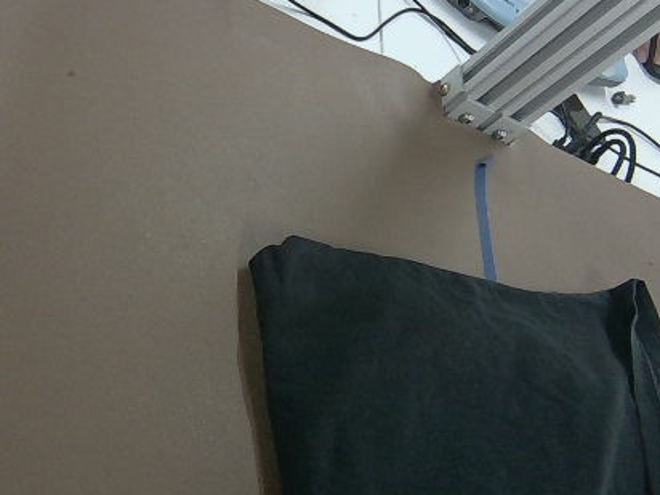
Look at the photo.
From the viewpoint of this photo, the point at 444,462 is 38.5 centimeters away.
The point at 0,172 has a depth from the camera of 31.9 centimeters.
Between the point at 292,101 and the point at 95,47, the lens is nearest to the point at 95,47.
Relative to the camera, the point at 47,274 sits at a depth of 31.2 centimeters.
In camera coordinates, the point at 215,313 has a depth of 35.1 centimeters.
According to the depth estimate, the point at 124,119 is 36.9 centimeters from the camera.
